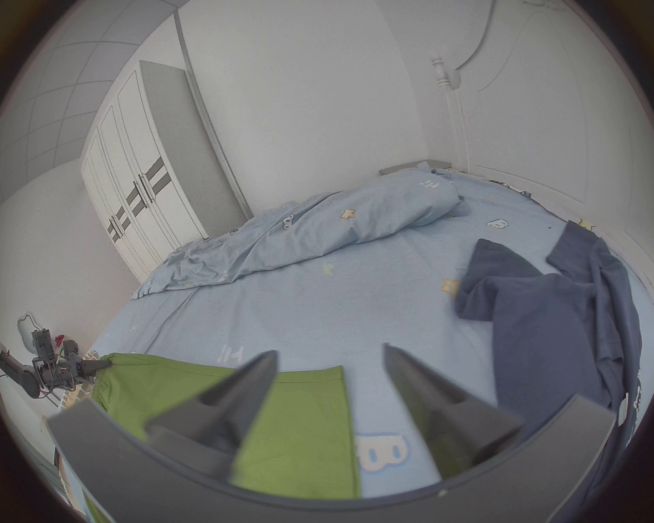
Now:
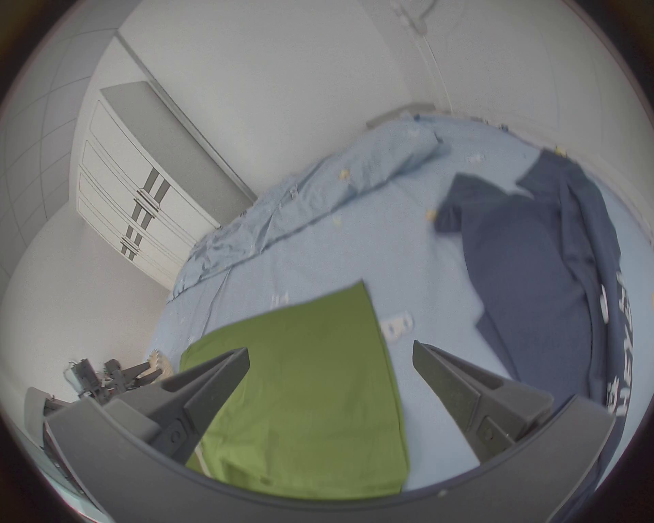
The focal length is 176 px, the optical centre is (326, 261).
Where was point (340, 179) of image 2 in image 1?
[342, 219]
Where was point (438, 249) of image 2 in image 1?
[456, 340]
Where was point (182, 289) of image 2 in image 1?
[147, 292]
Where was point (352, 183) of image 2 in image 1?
[354, 227]
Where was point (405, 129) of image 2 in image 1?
[424, 180]
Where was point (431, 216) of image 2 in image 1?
[449, 288]
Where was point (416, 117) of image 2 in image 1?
[433, 171]
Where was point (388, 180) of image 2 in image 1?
[397, 232]
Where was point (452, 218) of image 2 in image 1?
[481, 300]
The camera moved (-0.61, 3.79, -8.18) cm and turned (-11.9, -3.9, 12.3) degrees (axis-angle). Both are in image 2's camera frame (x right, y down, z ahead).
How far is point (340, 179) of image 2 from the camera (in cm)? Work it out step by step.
Same point in image 1: (342, 219)
Lens distortion: small
Corrected for the turn = (342, 219) rotated by (11.9, 3.9, -12.3) degrees = (342, 173)
Disparity in y = 173 - 179 = -6 px, too small to triangulate
Depth by eye ≈ 44.4 cm
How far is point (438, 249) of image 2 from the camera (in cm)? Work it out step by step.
Same point in image 1: (456, 340)
Lens distortion: too large to triangulate
Depth by eye ≈ 23.2 cm
